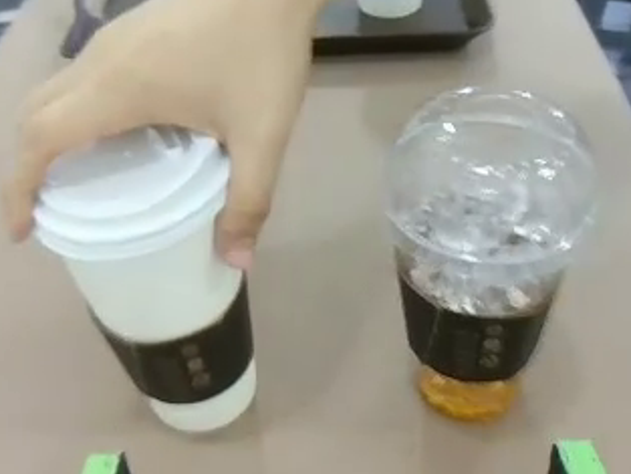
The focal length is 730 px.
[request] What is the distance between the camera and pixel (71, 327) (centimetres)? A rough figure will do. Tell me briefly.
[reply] It's 44 centimetres away.
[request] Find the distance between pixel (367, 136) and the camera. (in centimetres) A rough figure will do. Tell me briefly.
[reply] Maybe 55 centimetres.
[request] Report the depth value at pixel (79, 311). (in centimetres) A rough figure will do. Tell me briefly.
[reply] It's 45 centimetres away.
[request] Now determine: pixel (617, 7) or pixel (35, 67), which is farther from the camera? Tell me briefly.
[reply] Pixel (617, 7).
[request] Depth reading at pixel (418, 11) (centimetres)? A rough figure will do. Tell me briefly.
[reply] 66 centimetres.
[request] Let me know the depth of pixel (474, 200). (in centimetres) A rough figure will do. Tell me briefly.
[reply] It's roughly 26 centimetres from the lens.
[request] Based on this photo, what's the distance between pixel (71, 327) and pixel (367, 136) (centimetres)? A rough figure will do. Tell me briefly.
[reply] Around 26 centimetres, point to point.
